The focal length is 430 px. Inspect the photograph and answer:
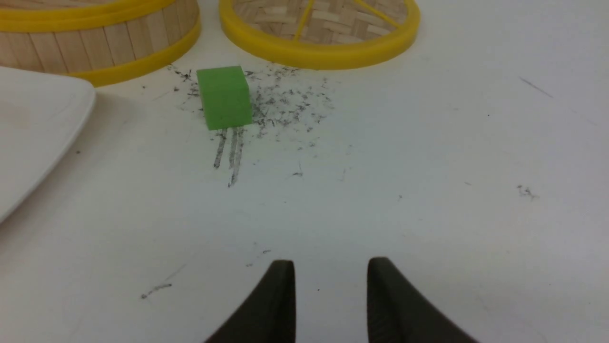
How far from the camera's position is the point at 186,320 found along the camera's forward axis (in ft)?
0.738

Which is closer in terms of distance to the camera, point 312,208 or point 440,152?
point 312,208

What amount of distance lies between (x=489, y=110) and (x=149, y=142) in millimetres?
285

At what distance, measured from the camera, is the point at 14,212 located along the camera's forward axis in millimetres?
271

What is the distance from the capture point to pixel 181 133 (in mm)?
337

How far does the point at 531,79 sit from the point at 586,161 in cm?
12.0

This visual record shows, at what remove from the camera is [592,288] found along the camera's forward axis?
9.86 inches

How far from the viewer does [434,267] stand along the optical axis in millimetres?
257

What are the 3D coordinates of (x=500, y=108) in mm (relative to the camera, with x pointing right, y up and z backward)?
(165, 63, -383)

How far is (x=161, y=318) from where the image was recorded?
225mm

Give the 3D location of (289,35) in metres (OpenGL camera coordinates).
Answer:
(-0.023, 0.140, -0.420)

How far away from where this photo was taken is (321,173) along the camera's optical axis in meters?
0.312

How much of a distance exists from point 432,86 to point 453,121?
0.054 meters

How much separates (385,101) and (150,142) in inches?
7.89

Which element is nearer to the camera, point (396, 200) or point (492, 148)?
point (396, 200)

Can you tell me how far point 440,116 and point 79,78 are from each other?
0.958 feet

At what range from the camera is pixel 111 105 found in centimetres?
35.9

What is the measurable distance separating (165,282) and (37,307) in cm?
6.5

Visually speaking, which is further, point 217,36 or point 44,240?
point 217,36

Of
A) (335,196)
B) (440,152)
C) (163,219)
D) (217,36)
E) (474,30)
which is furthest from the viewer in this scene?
(474,30)

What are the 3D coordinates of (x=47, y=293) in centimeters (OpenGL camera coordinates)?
(-14.3, -6.1, -23.2)

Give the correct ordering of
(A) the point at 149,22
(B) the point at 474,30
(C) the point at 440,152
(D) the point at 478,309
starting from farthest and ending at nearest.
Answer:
(B) the point at 474,30
(A) the point at 149,22
(C) the point at 440,152
(D) the point at 478,309

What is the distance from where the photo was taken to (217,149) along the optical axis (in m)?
0.325
